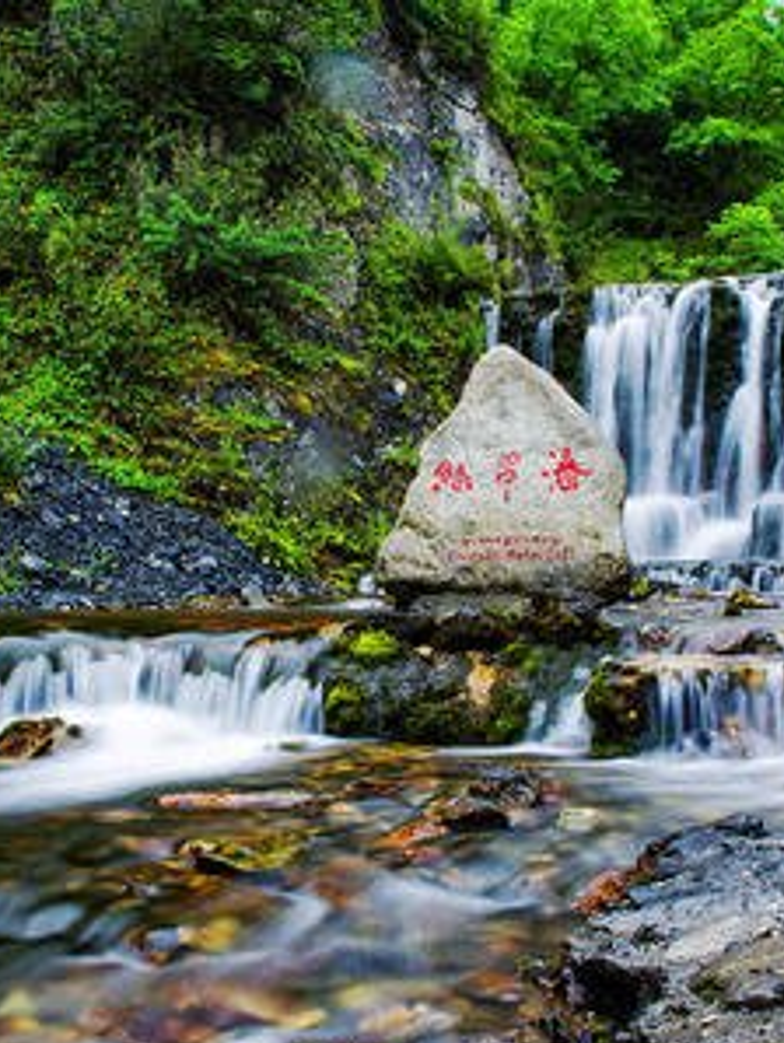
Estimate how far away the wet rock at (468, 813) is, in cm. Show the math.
Endpoints: (428, 815), (509, 815)
True span ≈ 30.7 cm
Span in the image = 509 - 428 = 81 px
Focal length ≈ 1110 px
Distance = focal length * true span / span in the image = 1110 * 30.7 / 81 = 420.7 cm
